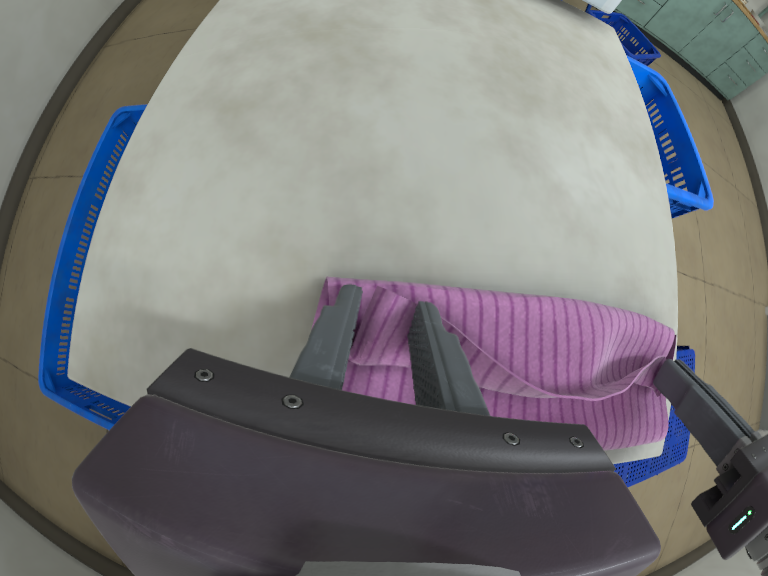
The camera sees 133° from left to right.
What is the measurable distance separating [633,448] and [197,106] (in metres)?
0.48

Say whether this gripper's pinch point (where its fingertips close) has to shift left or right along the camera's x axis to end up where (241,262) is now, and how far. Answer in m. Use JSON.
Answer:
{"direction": "left", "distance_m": 0.094}

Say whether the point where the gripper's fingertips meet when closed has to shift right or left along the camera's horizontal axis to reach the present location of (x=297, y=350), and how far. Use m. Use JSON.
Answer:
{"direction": "left", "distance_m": 0.054}

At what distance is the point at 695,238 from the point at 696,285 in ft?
0.82

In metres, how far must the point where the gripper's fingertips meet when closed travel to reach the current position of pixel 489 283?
0.08

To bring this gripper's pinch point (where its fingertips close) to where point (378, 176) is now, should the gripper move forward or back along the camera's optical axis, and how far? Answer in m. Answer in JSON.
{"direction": "forward", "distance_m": 0.037}

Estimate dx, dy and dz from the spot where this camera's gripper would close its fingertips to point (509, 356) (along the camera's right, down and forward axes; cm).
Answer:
(8.0, 3.0, 1.6)

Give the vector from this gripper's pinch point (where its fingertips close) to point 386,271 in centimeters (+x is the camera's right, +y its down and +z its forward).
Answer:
(0.1, -2.5, 2.6)

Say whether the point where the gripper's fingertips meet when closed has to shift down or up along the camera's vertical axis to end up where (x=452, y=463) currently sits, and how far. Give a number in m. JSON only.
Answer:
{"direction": "down", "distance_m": 0.021}

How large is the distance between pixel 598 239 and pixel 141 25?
210.4 centimetres

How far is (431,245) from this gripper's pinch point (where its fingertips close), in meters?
0.06

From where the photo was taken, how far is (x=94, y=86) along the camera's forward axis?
3.021 ft

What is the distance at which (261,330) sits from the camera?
0.646ft

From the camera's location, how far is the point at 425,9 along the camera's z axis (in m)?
0.26

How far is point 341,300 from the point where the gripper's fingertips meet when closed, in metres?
0.04

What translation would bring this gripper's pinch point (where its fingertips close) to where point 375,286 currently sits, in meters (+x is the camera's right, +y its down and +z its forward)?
(-0.006, -0.015, 0.006)

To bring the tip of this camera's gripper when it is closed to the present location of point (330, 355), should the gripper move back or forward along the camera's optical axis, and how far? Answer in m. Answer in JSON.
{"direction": "back", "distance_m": 0.080}

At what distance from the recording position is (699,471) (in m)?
0.93

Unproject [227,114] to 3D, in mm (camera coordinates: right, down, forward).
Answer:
(-125, -138, 219)

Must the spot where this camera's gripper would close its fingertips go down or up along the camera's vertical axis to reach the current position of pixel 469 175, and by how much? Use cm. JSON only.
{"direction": "up", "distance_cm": 9.7}
